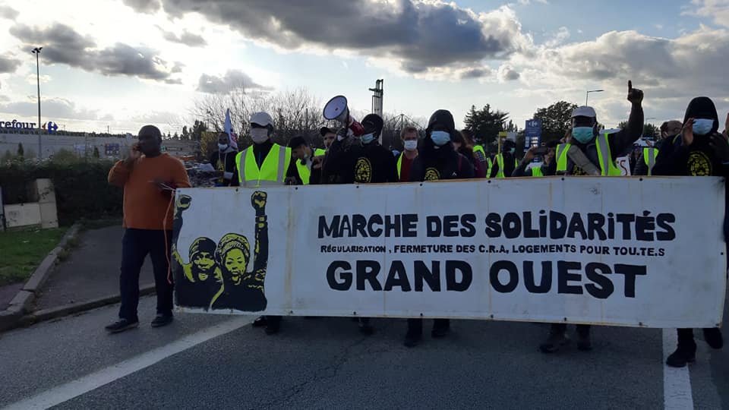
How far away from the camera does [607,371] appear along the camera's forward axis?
4.02 meters

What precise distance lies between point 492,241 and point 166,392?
9.04 feet

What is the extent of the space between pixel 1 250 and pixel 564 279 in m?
8.42

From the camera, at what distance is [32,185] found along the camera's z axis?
1091 centimetres

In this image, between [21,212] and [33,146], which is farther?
[33,146]

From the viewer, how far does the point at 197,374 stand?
157 inches

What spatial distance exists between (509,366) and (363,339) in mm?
1355

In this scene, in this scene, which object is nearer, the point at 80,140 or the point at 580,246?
the point at 580,246

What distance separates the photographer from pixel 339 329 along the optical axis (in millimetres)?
5117

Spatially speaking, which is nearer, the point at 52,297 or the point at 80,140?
the point at 52,297

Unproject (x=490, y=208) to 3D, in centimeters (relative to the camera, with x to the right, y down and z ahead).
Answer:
(106, 3, 436)

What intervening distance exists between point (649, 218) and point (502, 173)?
22.2 ft

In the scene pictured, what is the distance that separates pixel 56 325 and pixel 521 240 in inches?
185

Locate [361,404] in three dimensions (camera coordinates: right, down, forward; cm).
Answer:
(-2, 133, 347)

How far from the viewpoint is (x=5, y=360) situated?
14.3ft

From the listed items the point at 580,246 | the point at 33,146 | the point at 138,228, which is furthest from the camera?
the point at 33,146

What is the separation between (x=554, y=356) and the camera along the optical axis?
171 inches

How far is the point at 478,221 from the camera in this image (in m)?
4.38

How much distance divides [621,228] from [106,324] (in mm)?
4955

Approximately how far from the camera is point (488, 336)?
4.83 meters

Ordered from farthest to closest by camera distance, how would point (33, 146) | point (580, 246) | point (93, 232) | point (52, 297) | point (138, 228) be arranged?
1. point (33, 146)
2. point (93, 232)
3. point (52, 297)
4. point (138, 228)
5. point (580, 246)

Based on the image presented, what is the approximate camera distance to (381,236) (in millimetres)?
4566

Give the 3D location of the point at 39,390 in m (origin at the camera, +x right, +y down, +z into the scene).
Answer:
(-2.33, 1.33, 3.73)
